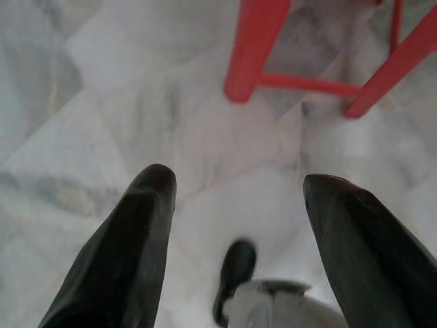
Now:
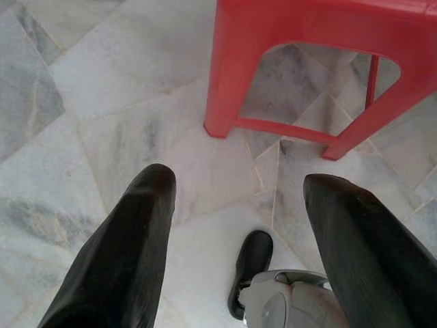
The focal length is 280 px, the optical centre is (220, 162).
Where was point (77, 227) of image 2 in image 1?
[104, 198]
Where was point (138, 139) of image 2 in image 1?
[160, 109]
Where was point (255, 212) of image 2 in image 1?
[280, 174]
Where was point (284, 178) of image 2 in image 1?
[307, 138]
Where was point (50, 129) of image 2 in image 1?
[72, 104]
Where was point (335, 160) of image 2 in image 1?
[358, 117]
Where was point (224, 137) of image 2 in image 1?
[246, 101]
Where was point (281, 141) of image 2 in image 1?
[303, 102]
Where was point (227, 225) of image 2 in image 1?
[252, 188]
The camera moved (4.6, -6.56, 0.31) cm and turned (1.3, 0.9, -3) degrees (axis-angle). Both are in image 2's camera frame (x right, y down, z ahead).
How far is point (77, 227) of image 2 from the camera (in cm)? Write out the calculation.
Same point in image 1: (104, 198)
Lens distortion: small
Corrected for the turn = (104, 198) rotated by (-1.3, -0.9, 3) degrees = (97, 198)
Shift in y = 198 - 227 = -29 px
Pixels from centre = 198 - 162 = 36 px
Depth = (focal length · move down - pixels from centre · move ahead) / shift = (280 · (-6.56) - 36 · 0.31) / (-29) = (-1836.8 - 11.16) / (-29) = -1847.96 / (-29) = 63.7 cm
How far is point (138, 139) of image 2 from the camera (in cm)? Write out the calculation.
Same point in image 1: (160, 109)
Lens distortion: small
Corrected for the turn = (160, 109) rotated by (-1.3, -0.9, 3) degrees = (158, 112)
Shift in y = 112 - 139 = -27 px
Pixels from centre = 112 - 162 = -50 px
Depth = (focal length · move down - pixels from centre · move ahead) / shift = (280 · (-6.56) - (-50) · 0.31) / (-27) = (-1836.8 - (-15.5)) / (-27) = -1821.3 / (-27) = 67.5 cm
